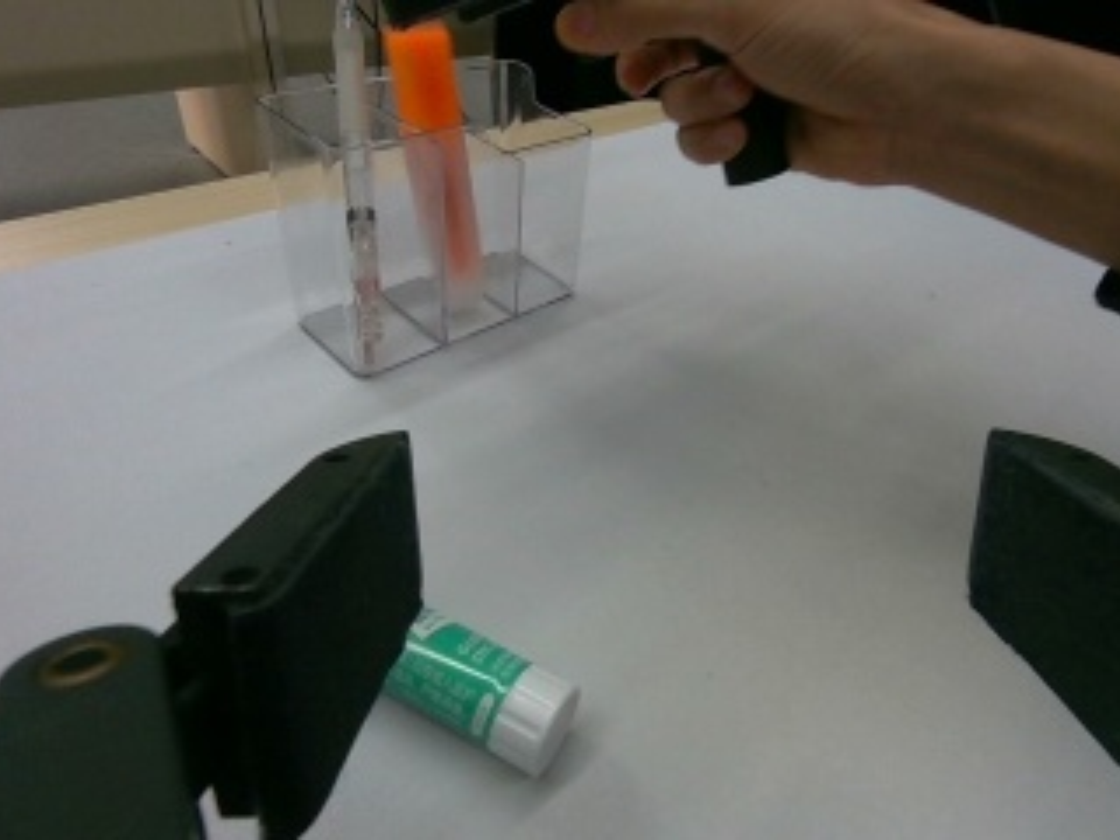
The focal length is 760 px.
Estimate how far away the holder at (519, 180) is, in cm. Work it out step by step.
Real size ≈ 13.0 cm
Edge pixels: (285, 240), (581, 188)
Apparent size = √((581 - 285)² + (240 - 188)²) = 301 px
Depth = focal length × real size / apparent size = 760 × 13.0 / 301 = 32.8 cm
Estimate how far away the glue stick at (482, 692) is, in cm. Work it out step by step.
Real size ≈ 2.4 cm
Edge pixels: (460, 733), (506, 650)
Apparent size = √((506 - 460)² + (733 - 650)²) = 95 px
Depth = focal length × real size / apparent size = 760 × 2.4 / 95 = 19.2 cm
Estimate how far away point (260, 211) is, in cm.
47.0
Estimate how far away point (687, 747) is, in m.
0.218
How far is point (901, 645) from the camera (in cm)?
25.4
